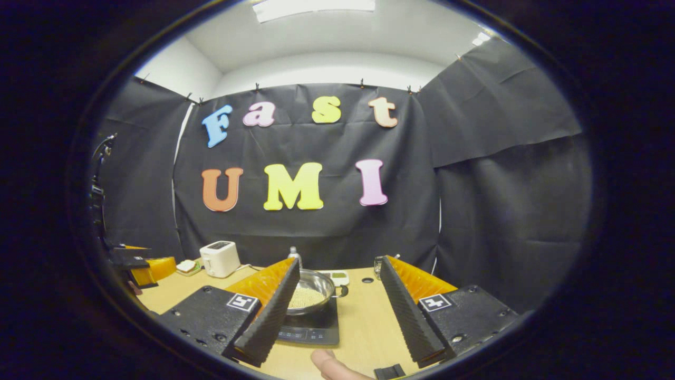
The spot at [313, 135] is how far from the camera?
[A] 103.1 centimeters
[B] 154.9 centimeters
A

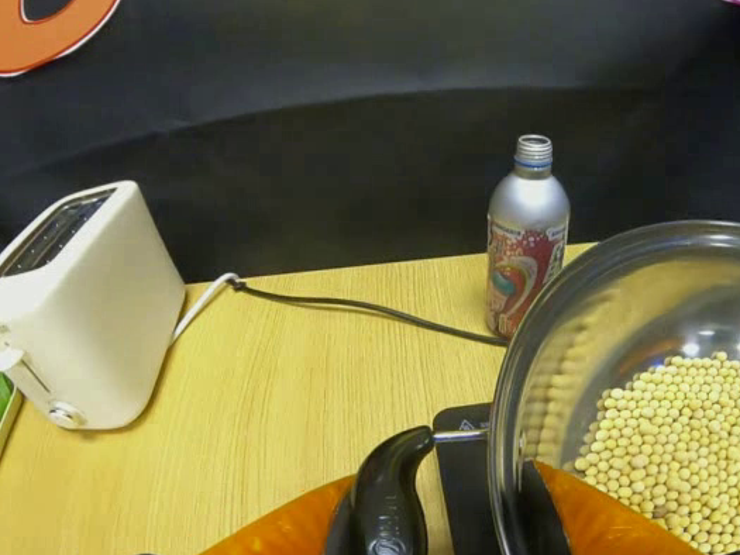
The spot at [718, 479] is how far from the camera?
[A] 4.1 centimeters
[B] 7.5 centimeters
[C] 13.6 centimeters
C

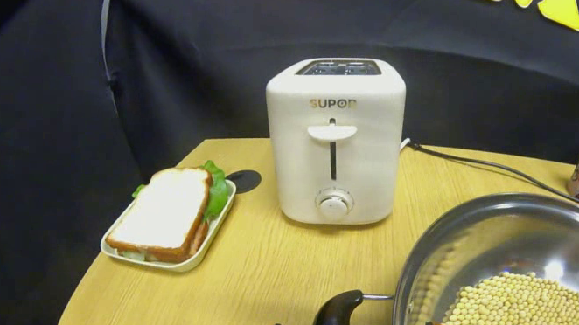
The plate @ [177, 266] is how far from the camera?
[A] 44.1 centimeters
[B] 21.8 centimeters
B

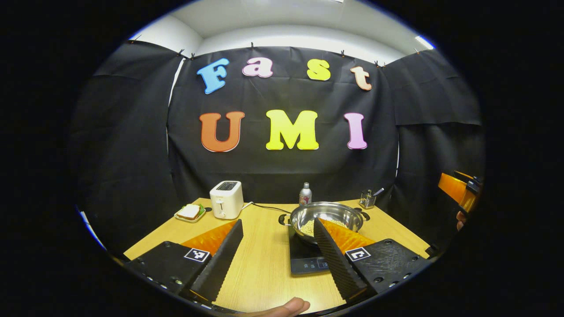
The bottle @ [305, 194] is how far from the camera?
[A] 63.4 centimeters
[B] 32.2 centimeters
A

